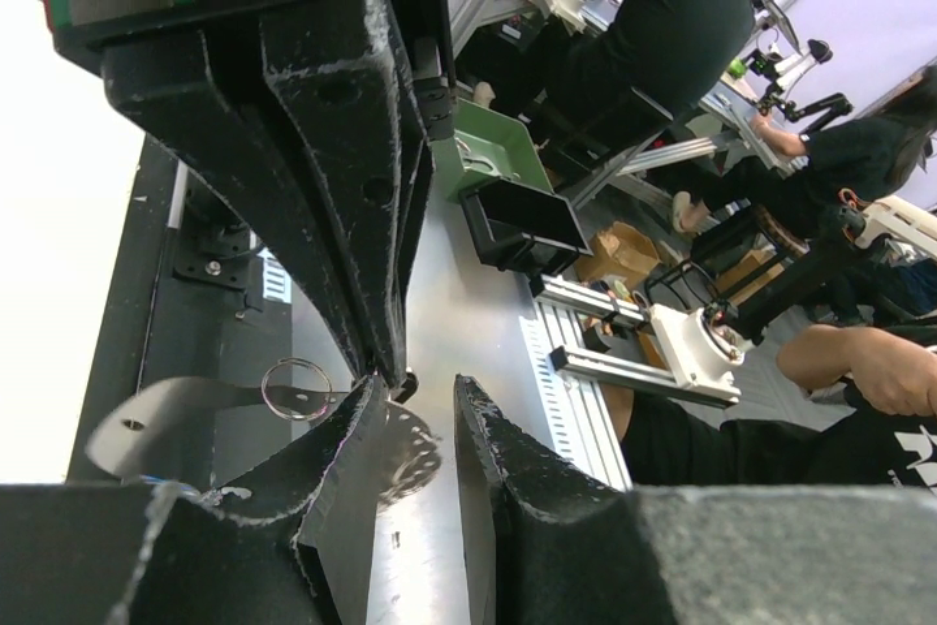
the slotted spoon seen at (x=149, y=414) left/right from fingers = left: 218 millimeters
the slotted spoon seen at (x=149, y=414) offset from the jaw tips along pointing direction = 142 millimeters
